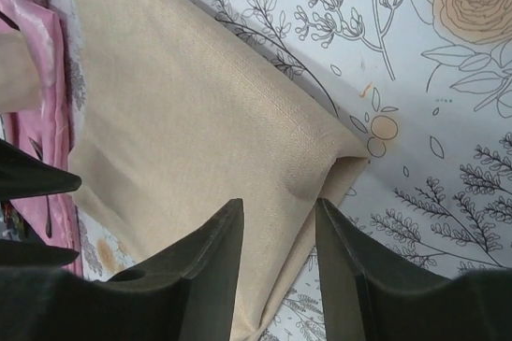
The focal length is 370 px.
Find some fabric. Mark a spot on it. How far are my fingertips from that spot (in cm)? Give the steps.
Where the fingertips would meet: pixel (278, 207), depth ≈ 14.9 cm
Fabric: pixel (10, 76), depth ≈ 36.5 cm
Forward = object depth − fingertip depth = 36.5 − 14.9 = 21.6 cm
Right of the fingertips ≈ -27.1 cm
Down from the fingertips ≈ -10.4 cm
Distance = √(forward² + right² + down²) = √(21.6² + (-27.1)² + (-10.4)²) = 36.2 cm
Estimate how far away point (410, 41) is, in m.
0.148
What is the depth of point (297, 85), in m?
0.176
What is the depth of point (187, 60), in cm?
21.4
